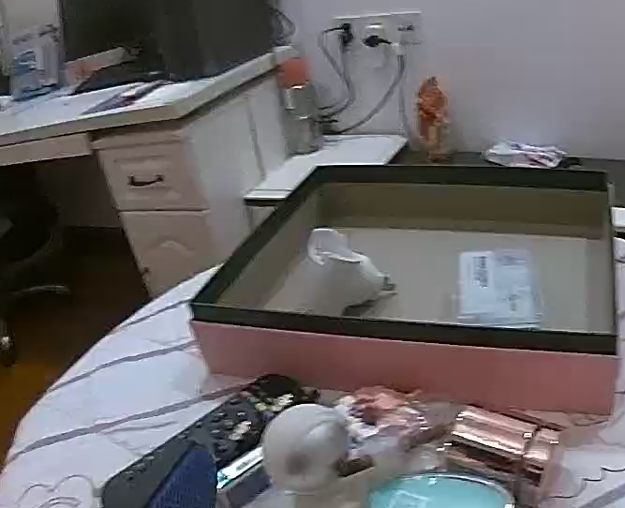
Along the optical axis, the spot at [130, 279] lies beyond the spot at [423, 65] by 65 cm.
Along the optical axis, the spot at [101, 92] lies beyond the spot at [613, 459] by 137 cm.
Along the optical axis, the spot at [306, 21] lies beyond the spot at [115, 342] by 107 cm.
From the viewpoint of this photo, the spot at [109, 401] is 41 cm away.
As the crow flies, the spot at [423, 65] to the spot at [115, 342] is 122 cm.
